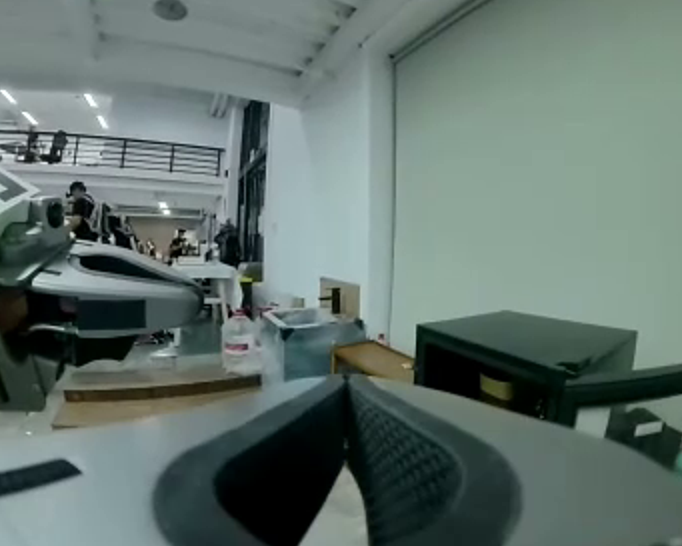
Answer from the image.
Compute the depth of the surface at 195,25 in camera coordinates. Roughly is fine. 70 in from the camera.
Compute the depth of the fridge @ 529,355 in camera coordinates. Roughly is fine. 19 in from the camera.
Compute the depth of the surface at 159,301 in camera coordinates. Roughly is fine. 7 in from the camera.
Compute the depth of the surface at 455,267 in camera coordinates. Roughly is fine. 60 in from the camera.
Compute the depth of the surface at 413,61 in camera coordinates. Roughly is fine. 66 in from the camera.
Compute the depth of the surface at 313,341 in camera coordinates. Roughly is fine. 68 in from the camera.
